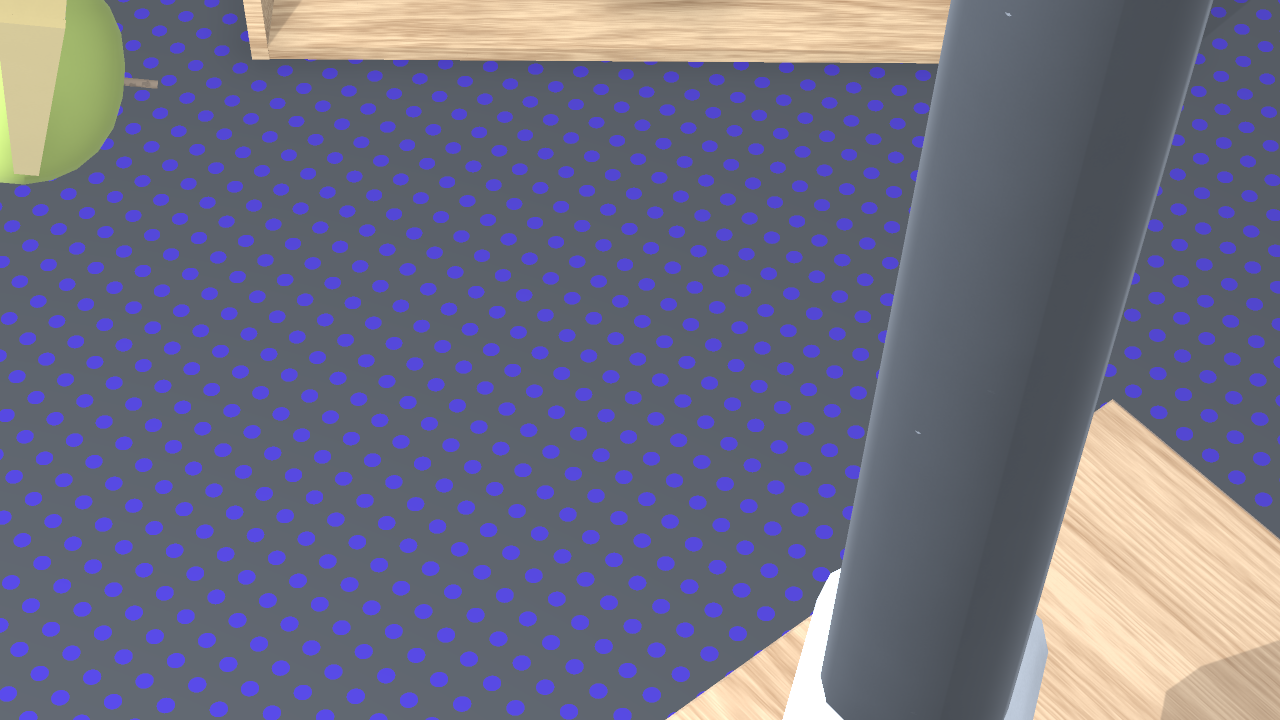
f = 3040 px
d_depth(the point at x=513, y=288, the point at x=809, y=630):
105.4 cm
depth reading for the point at x=1020, y=687:
105.5 cm
closest between the point at x=826, y=719 and the point at x=249, y=443:
the point at x=826, y=719
